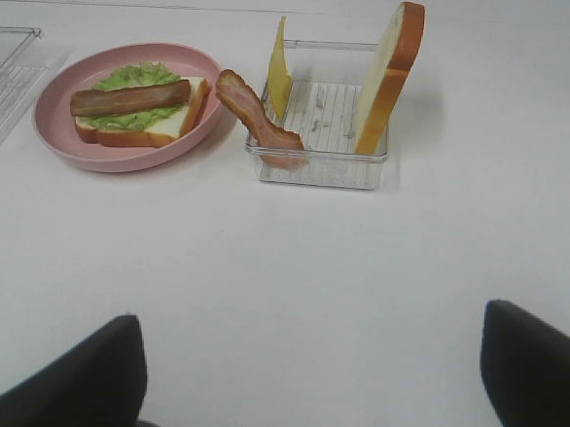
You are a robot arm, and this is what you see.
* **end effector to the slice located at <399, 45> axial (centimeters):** 32
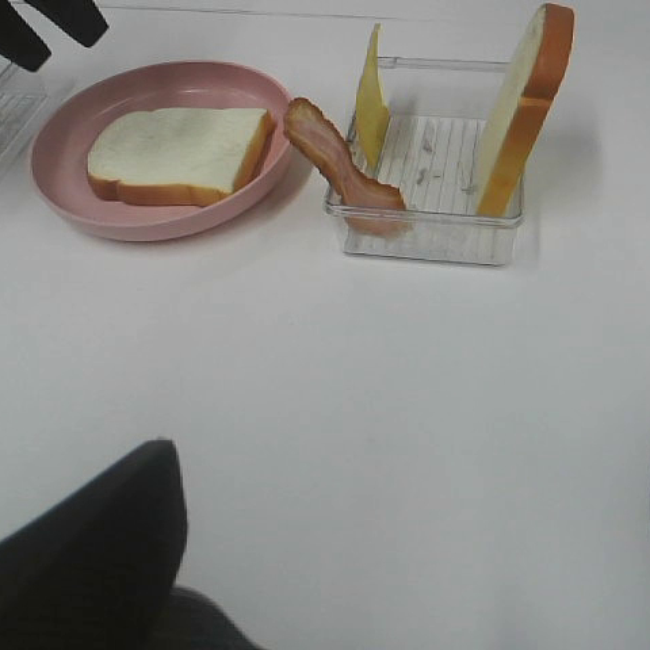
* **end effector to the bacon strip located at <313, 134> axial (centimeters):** 35
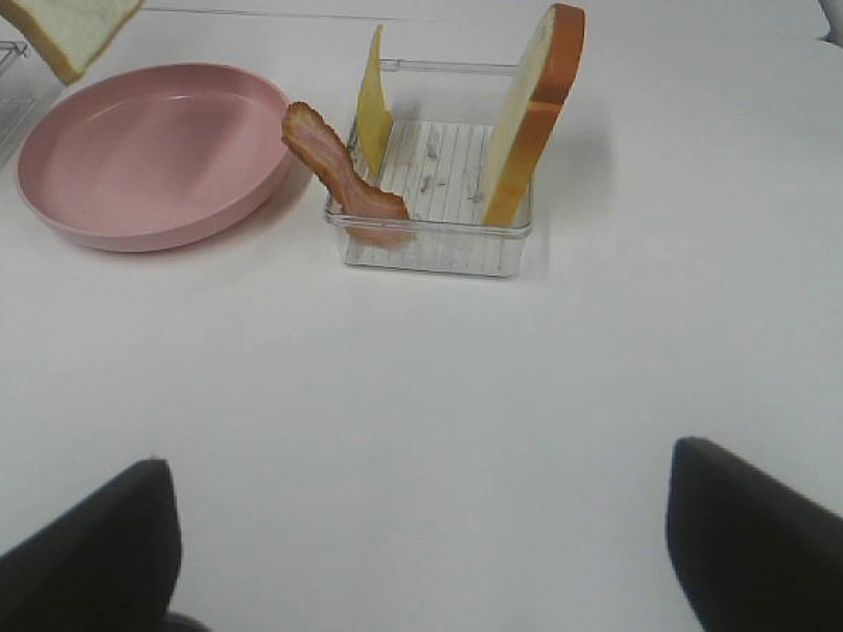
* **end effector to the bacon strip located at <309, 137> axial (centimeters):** 35
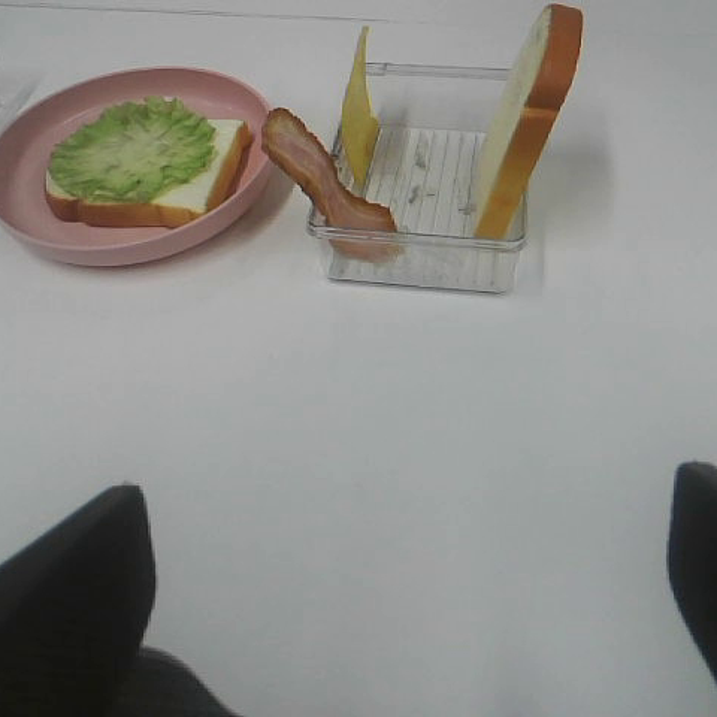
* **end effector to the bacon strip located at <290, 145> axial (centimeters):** 35
